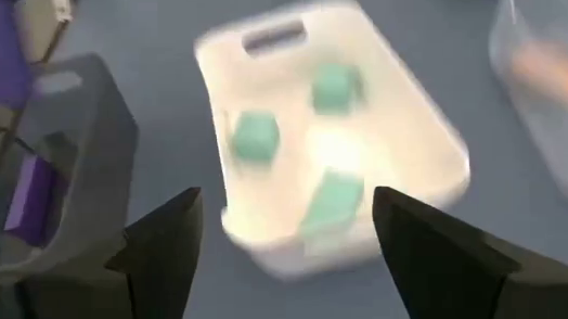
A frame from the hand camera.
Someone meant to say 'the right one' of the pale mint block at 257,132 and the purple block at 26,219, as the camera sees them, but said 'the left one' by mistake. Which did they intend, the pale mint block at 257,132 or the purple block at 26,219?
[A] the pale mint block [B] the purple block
[A] the pale mint block
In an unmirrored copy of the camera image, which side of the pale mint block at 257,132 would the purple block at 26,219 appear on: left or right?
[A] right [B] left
[B] left
